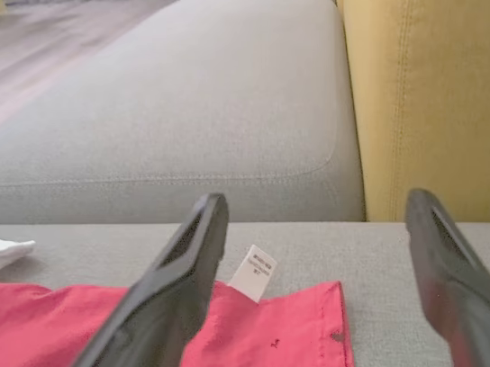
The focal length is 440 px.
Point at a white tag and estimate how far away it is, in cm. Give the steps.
Location: (249, 281)
Edges: (242, 293), (266, 255)
Apparent size = √((266 − 242)² + (293 − 255)²) = 45 px
Actual size ≈ 2.9 cm
Depth = focal length × actual size ÷ apparent size = 440 × 2.9 ÷ 45 = 28.4 cm
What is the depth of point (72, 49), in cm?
229.4
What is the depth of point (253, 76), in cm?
73.2
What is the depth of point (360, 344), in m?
0.271
